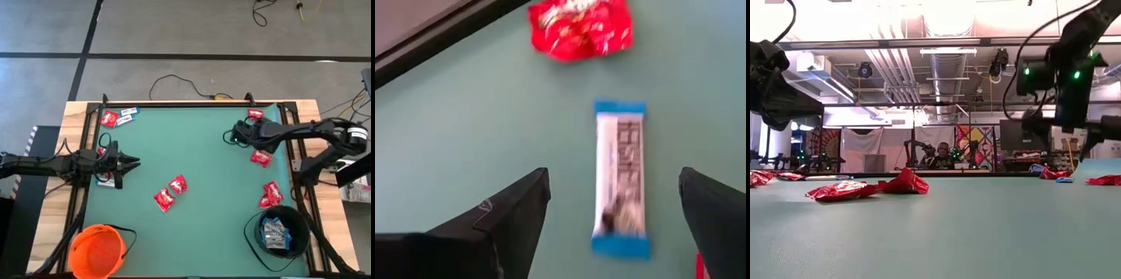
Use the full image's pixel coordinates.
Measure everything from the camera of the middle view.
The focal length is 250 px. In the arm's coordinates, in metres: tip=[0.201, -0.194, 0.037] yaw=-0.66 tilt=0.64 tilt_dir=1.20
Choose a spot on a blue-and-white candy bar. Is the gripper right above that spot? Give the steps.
Blue-and-white candy bar: at (621, 177)
Where the gripper would land: (628, 189)
Offset right in the image ~ -0.005 m
Offset up in the image ~ 0.009 m
Image right, in the arm's axes = (cos(yaw), sin(yaw)) = (cos(-0.66), sin(-0.66)) = (0.790, -0.613)
Image up, in the arm's axes = (-sin(yaw), cos(yaw)) = (0.613, 0.790)
Move = offset right * image right + offset up * image up = -0.005 * (0.790, -0.613) + 0.009 * (0.613, 0.790) = (0.002, 0.010) m
Goal = tip + move = (0.201, -0.194) + (0.002, 0.010) = (0.203, -0.184) m
Length of the move = sqrt(0.002**2 + 0.010**2) = 0.010 m
Lined up (within 0.02 m)? 0.010 < 0.02, so yes
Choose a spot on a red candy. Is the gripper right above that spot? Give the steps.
Red candy: at (579, 27)
Where the gripper would land: (628, 189)
Offset right in the image ~ -0.030 m
Offset up in the image ~ 0.114 m
Image right, in the arm's axes = (cos(yaw), sin(yaw)) = (cos(-0.66), sin(-0.66)) = (0.790, -0.613)
Image up, in the arm's axes = (-sin(yaw), cos(yaw)) = (0.613, 0.790)
Move = offset right * image right + offset up * image up = -0.030 * (0.790, -0.613) + 0.114 * (0.613, 0.790) = (0.046, 0.108) m
Goal = tip + move = (0.201, -0.194) + (0.046, 0.108) = (0.247, -0.086) m
Length of the move = sqrt(0.046**2 + 0.108**2) = 0.117 m
Lined up (within 0.02 m)? 0.117 >= 0.02, so no
